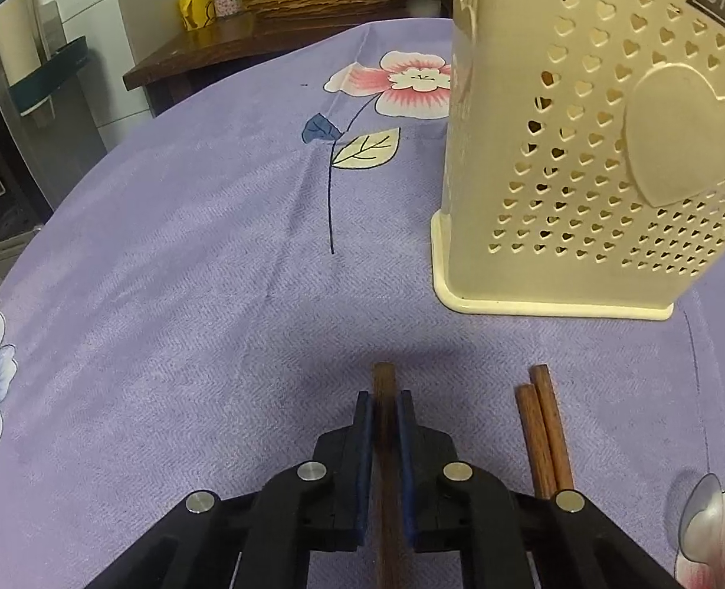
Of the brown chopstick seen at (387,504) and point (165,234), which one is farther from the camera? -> Point (165,234)
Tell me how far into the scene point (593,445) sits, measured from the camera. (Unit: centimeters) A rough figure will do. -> 11 centimeters
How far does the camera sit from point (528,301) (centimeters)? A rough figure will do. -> 14 centimeters
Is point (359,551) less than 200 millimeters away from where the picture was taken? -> Yes
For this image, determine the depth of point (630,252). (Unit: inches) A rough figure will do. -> 4 inches
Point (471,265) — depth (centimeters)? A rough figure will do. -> 13 centimeters
